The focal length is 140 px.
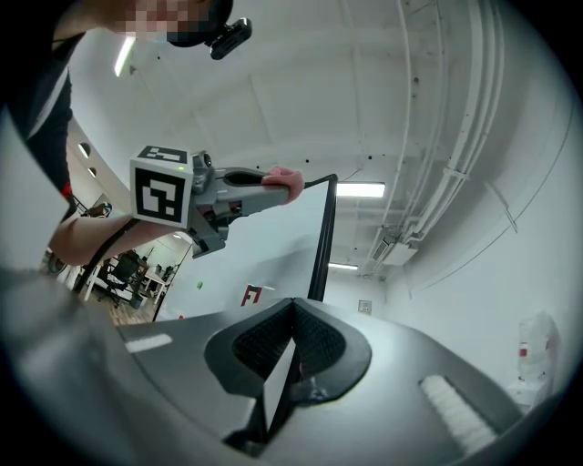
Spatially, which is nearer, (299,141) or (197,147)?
(299,141)

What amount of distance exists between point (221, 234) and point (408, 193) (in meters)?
2.860

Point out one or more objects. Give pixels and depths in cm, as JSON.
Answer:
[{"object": "cloth", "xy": [285, 180], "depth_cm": 19.0}]

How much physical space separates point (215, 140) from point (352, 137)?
2715mm

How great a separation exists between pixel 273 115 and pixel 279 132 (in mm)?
307

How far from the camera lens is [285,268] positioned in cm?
27.7

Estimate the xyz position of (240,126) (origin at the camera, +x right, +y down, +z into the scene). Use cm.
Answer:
(-100.7, -193.3, 211.4)

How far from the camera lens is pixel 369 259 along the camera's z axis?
3.674 m

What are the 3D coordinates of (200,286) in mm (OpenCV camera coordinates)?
(-367, 220, 461)

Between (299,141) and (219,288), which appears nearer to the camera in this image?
(219,288)

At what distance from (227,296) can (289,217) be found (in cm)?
27.5

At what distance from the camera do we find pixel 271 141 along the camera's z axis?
2243 millimetres

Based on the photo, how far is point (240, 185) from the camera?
168 mm

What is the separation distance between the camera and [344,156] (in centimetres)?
210.5

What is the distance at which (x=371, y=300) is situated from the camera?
3947mm

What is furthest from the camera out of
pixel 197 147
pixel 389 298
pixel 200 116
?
pixel 389 298

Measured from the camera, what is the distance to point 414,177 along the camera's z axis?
6.154 feet

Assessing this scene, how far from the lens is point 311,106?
5.356ft
